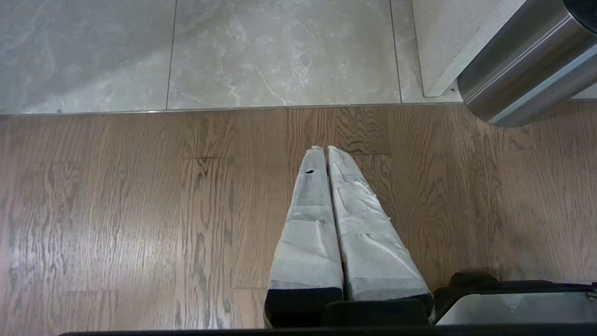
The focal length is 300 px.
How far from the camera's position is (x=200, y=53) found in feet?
2.715

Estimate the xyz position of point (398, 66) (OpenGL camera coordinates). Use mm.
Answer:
(270, 287, -808)

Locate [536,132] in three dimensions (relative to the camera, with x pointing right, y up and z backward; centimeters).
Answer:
(60.5, 10.6, -76.0)

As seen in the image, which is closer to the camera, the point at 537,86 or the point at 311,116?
the point at 537,86

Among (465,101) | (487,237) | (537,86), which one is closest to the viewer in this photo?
(537,86)

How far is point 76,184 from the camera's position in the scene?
2.450 ft

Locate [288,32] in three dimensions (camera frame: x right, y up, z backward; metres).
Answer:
(-0.027, 0.393, -0.839)

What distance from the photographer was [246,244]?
0.707m

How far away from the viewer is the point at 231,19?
0.852 metres

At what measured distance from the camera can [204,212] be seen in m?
0.725

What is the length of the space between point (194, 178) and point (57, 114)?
0.415 meters

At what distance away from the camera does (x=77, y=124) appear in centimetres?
78.3

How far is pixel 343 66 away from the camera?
812 mm

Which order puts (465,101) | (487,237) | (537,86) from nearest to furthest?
(537,86), (487,237), (465,101)

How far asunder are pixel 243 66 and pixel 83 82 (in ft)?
1.423

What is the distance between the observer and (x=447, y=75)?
67.8 cm

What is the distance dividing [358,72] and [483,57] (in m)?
0.289

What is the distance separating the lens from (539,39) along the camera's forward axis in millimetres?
538

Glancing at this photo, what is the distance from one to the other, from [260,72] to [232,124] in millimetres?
163

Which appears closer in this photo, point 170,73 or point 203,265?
point 203,265

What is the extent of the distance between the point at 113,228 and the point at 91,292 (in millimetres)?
146

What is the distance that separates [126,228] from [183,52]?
48.5 centimetres
